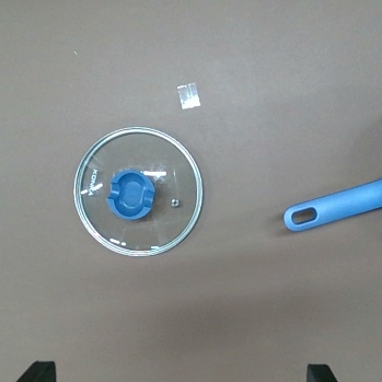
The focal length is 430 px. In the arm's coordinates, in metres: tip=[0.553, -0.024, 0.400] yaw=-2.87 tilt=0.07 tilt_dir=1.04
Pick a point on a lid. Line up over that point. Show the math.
Lid: pixel (138, 191)
Where the gripper would land: (217, 217)
Error right in the image ≈ -0.095 m
Error up in the image ≈ 0.041 m
Image right, in the arm's axes = (cos(yaw), sin(yaw)) = (cos(-2.87), sin(-2.87)) = (-0.963, -0.268)
Image up, in the arm's axes = (-sin(yaw), cos(yaw)) = (0.268, -0.963)
Move = error right × image right + error up × image up = -0.095 × (-0.963, -0.268) + 0.041 × (0.268, -0.963) = (0.102, -0.014) m
New position = tip + move = (0.553, -0.024) + (0.102, -0.014) = (0.655, -0.038) m
Length of the move = √(0.102² + (-0.014)²) = 0.103 m
Lined up to begin with (within 0.02 m)? 0.103 ≥ 0.02, so no
